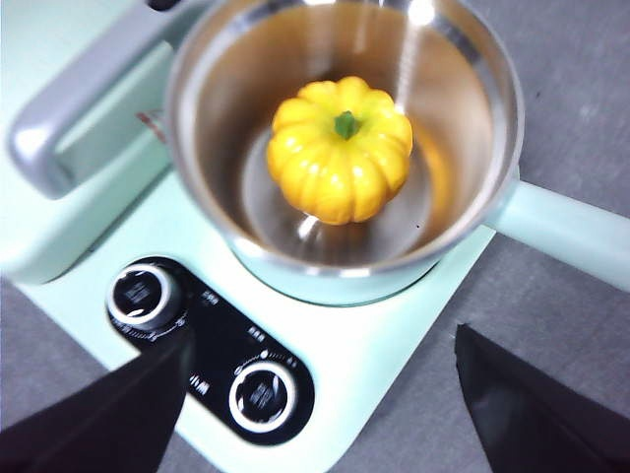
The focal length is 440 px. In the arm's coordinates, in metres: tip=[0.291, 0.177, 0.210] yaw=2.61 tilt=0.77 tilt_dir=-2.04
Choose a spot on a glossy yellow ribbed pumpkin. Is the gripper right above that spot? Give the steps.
Glossy yellow ribbed pumpkin: at (340, 147)
Going straight down, the gripper lands at: (335, 380)
Offset right in the picture ≈ 0.004 m
Offset up in the picture ≈ 0.108 m
Picture right, in the arm's axes = (cos(yaw), sin(yaw)) = (cos(2.61), sin(2.61)) = (-0.862, 0.507)
Picture up, in the arm's axes = (-sin(yaw), cos(yaw)) = (-0.507, -0.862)
Move = offset right × picture right + offset up × picture up = 0.004 × (-0.862, 0.507) + 0.108 × (-0.507, -0.862) = (-0.058, -0.091) m
Goal = tip + move = (0.291, 0.177) + (-0.058, -0.091) = (0.233, 0.086) m
Length of the move = √((-0.058)² + (-0.091)²) = 0.108 m
Lined up (within 0.02 m)? 0.108 ≥ 0.02, so no
